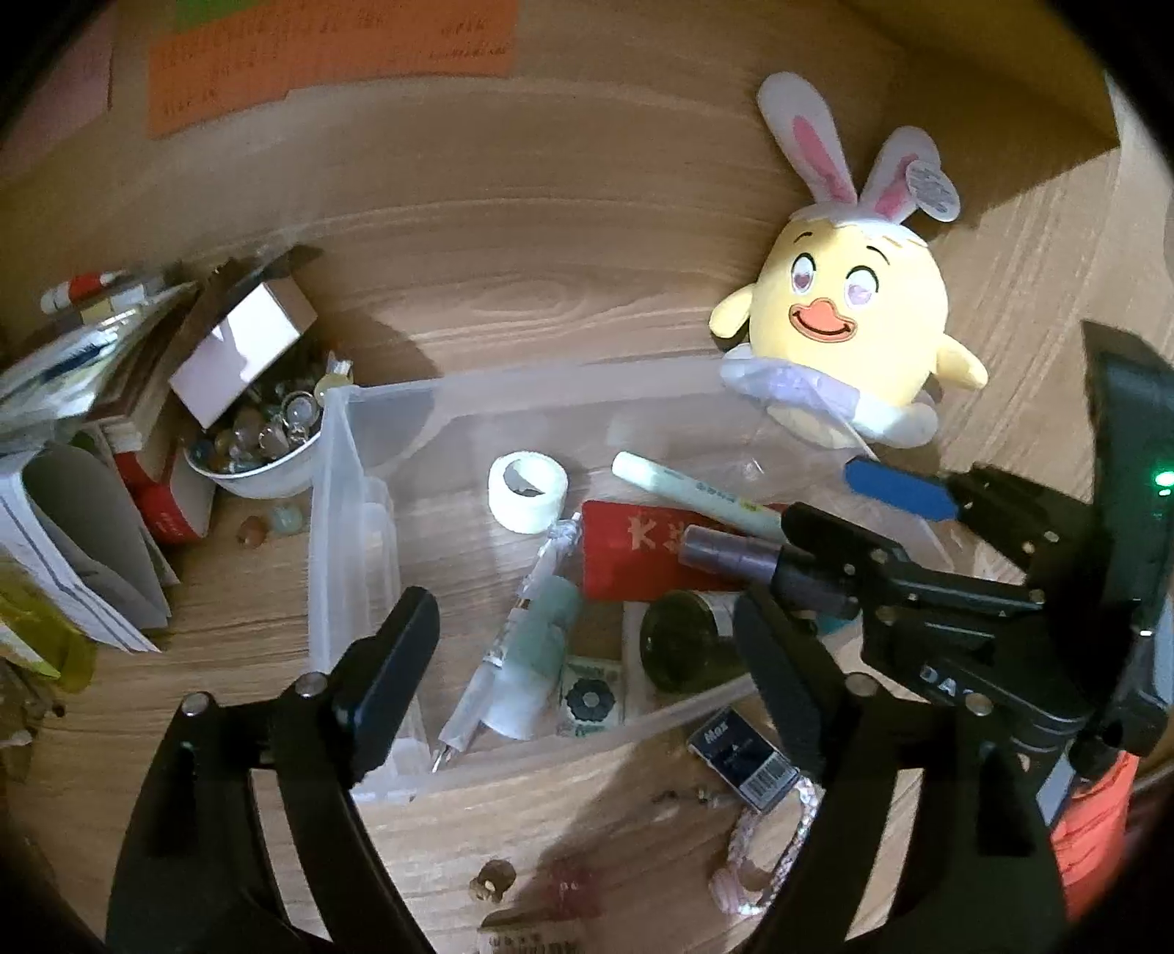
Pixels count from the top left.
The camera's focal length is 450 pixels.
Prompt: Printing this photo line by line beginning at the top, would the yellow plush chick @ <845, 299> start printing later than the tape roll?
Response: no

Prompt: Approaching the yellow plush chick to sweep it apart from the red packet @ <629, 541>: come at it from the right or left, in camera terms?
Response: left

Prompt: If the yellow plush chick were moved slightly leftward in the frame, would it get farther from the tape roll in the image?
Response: no

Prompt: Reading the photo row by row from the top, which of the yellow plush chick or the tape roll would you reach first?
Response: the yellow plush chick

